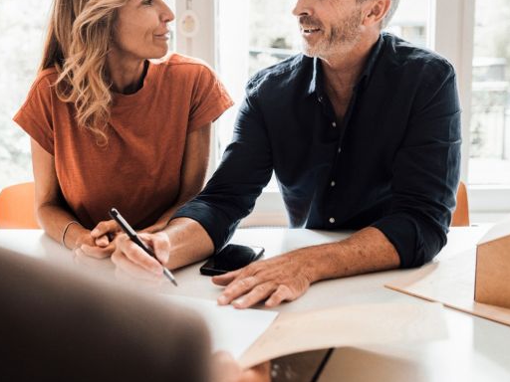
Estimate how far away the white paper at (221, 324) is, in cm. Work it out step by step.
Edge pixels: (164, 297), (277, 317)
True size ≈ 17.1 cm
Apparent size = √((277 − 164)² + (317 − 297)²) = 115 px
Focal length ≈ 690 px
Distance = focal length × true size ÷ apparent size = 690 × 17.1 ÷ 115 = 102.6 cm
